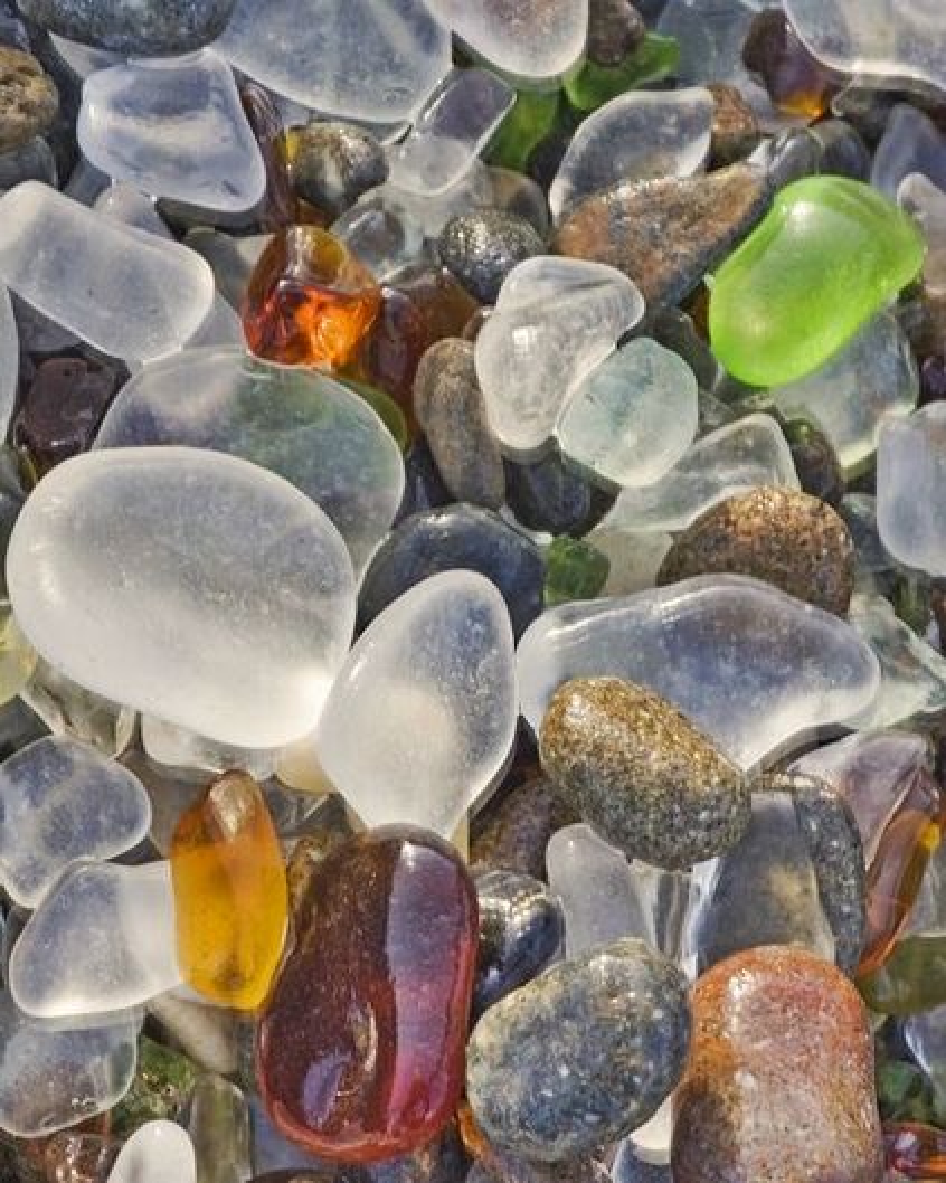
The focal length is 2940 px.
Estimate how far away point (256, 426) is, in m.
0.213
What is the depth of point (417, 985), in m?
0.193
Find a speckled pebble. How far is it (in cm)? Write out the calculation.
Location: (580, 1052)
Opposite edges: (484, 1130), (680, 973)
Size in pixels = sqrt((680 - 484)**2 + (1130 - 973)**2) = 251 px
True size ~ 1.6 cm
Depth = focal length * true size / size in pixels = 2940 * 1.6 / 251 = 18.7 cm
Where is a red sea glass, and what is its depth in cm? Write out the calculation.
Location: (374, 1000)
Opposite edges: (338, 1157), (410, 830)
Size in pixels = sqrt((410 - 338)**2 + (1157 - 830)**2) = 335 px
True size ~ 2.2 cm
Depth = focal length * true size / size in pixels = 2940 * 2.2 / 335 = 19.3 cm
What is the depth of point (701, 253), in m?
0.226
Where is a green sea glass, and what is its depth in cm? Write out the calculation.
Location: (810, 278)
Opposite edges: (721, 363), (891, 202)
Size in pixels = sqrt((891 - 721)**2 + (363 - 202)**2) = 234 px
True size ~ 1.8 cm
Depth = focal length * true size / size in pixels = 2940 * 1.8 / 234 = 22.6 cm
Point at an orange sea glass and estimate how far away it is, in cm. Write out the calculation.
Location: (229, 893)
Opposite edges: (226, 772), (231, 1005)
Size in pixels = sqrt((231 - 226)**2 + (1005 - 772)**2) = 233 px
True size ~ 1.6 cm
Depth = focal length * true size / size in pixels = 2940 * 1.6 / 233 = 20.2 cm
